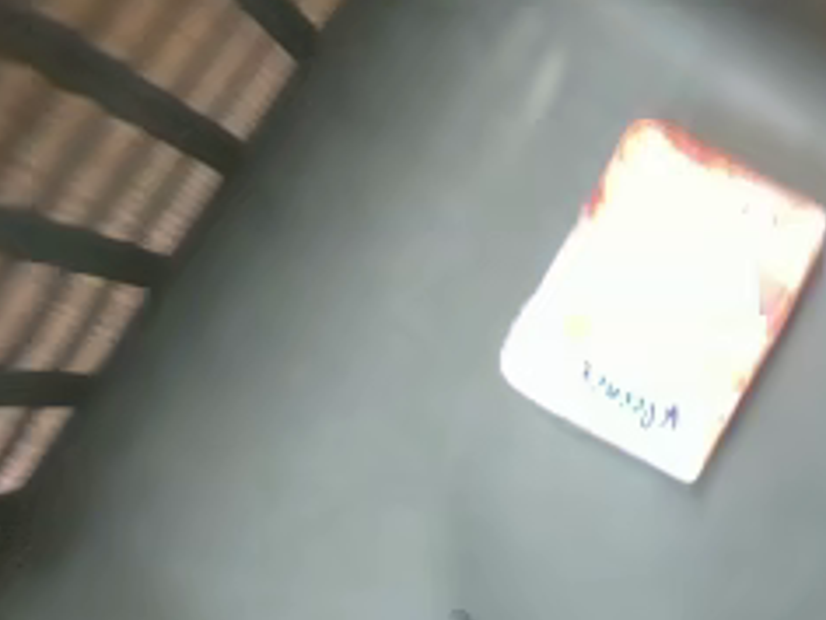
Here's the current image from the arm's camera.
Q1. For a 3 cm opening, is the red packet narrow enough? Answer yes or no.
A1. no

